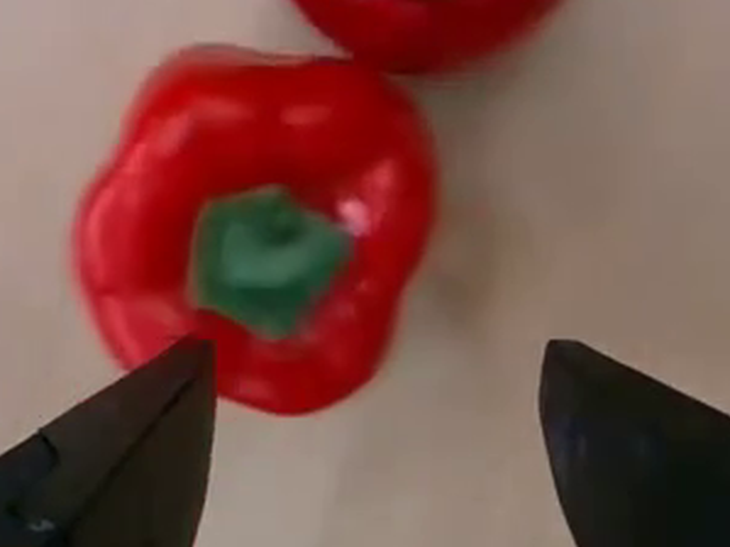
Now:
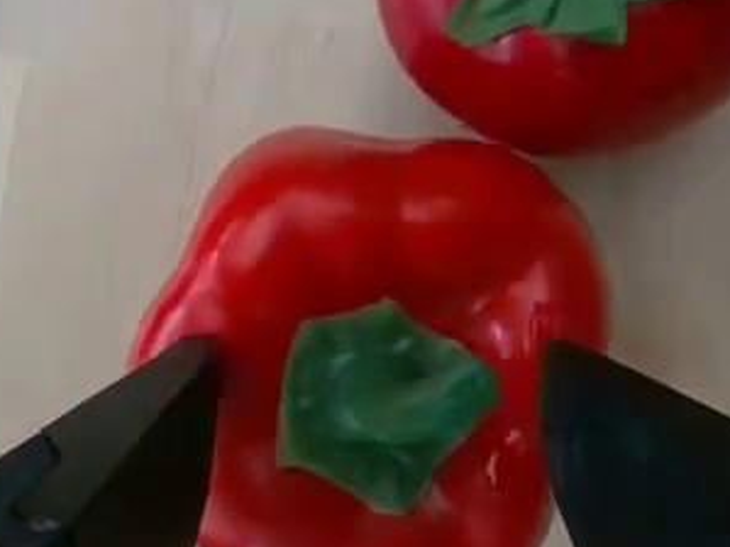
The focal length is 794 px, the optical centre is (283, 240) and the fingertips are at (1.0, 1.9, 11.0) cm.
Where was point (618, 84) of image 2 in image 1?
[443, 23]
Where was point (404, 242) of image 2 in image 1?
[286, 140]
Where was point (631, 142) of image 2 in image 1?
[461, 65]
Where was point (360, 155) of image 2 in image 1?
[254, 69]
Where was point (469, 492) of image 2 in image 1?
[330, 325]
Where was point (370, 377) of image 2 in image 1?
[257, 241]
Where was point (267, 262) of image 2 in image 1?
[181, 154]
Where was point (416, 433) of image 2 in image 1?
[290, 282]
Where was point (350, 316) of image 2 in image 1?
[243, 196]
